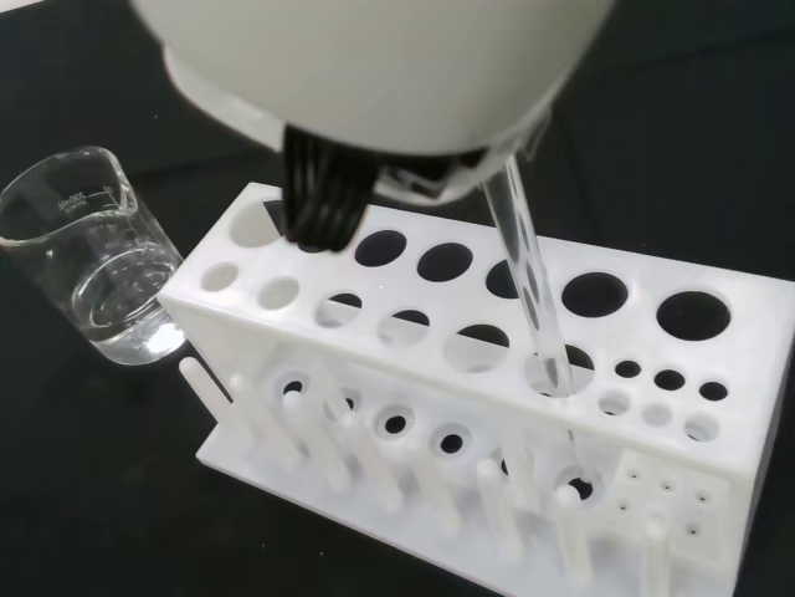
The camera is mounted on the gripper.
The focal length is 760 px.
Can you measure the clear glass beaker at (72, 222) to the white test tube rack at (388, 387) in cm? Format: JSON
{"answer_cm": 15.9}
